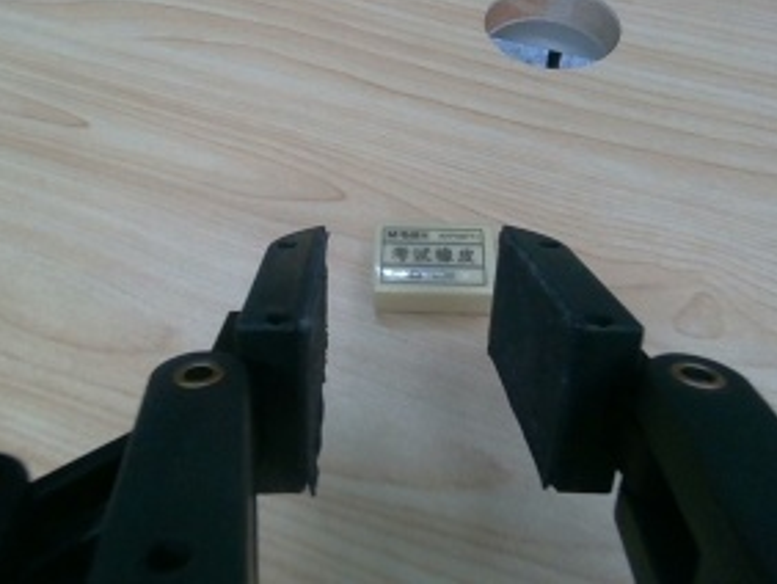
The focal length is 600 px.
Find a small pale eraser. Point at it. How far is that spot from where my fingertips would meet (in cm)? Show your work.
Where the fingertips would meet: pixel (399, 287), depth ≈ 11.2 cm
Small pale eraser: pixel (436, 257), depth ≈ 15.8 cm
Forward = object depth - fingertip depth = 15.8 - 11.2 = 4.6 cm
Right of the fingertips ≈ 1.4 cm
Down from the fingertips ≈ -0.5 cm
Straight-line distance = sqrt(forward^2 + right^2 + down^2) = sqrt(4.6^2 + 1.4^2 + (-0.5)^2) = 4.8 cm
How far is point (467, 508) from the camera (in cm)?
13.6
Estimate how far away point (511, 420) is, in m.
0.146
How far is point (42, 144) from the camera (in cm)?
20.6
